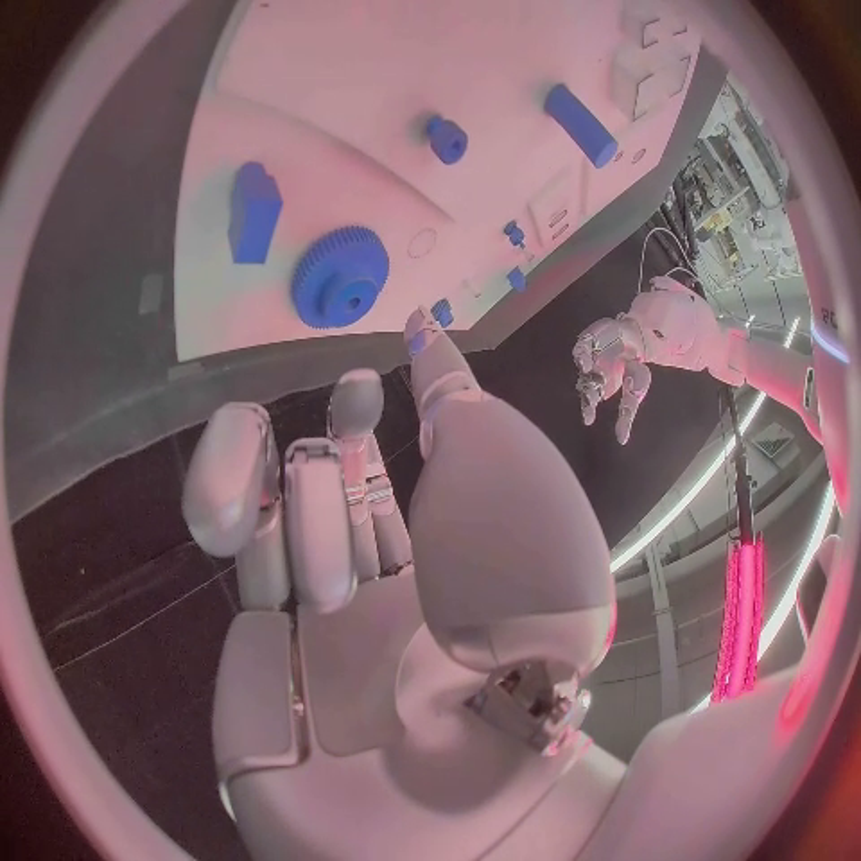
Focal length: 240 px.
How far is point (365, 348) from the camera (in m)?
0.255
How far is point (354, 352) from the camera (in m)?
0.248
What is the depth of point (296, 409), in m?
0.601
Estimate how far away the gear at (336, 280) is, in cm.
12.6
